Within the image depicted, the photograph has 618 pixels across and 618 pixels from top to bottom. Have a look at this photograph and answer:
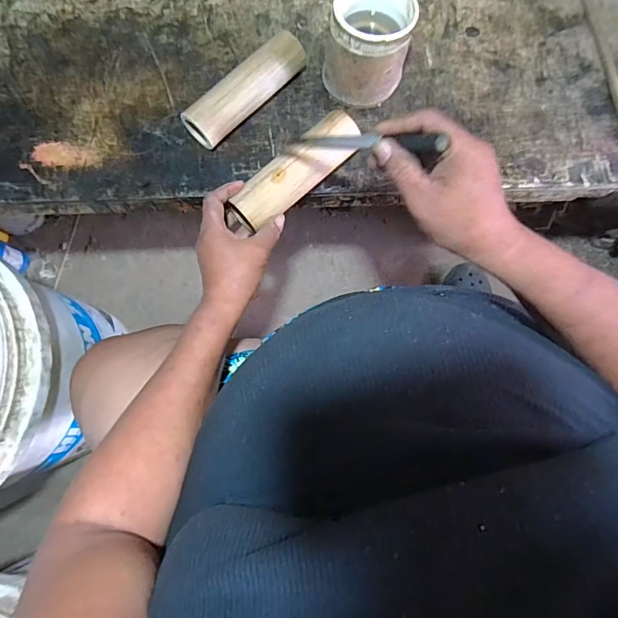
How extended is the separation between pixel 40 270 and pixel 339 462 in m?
1.074

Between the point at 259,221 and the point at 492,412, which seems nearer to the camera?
the point at 492,412

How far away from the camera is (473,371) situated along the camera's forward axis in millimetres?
311

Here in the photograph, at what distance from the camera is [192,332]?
43.7 cm

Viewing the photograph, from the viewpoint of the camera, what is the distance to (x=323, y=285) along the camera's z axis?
1.058 metres

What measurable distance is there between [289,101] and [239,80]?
0.264ft

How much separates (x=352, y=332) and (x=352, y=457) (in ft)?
0.327

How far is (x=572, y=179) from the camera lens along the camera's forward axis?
1.784ft

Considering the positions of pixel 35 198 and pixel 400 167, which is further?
pixel 35 198

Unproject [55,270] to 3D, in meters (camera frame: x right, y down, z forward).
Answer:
(-0.646, -0.105, 1.083)

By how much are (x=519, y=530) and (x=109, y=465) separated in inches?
11.73

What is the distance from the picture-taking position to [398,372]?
31.3 cm

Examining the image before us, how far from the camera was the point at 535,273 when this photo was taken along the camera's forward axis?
0.335 meters

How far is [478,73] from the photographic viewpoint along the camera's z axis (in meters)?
0.577

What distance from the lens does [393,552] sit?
231 millimetres

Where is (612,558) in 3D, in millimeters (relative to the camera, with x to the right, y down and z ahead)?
(137, 111, 215)

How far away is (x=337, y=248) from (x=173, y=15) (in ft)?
2.028

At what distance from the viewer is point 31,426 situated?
593 millimetres

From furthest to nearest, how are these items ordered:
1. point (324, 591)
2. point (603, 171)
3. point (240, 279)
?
point (603, 171) > point (240, 279) > point (324, 591)

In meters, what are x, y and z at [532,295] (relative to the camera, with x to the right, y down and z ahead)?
(0.175, -0.014, 0.347)

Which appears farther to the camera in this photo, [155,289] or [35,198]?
[155,289]

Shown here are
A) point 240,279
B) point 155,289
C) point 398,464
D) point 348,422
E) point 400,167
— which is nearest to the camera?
point 398,464

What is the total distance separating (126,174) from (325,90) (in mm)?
292
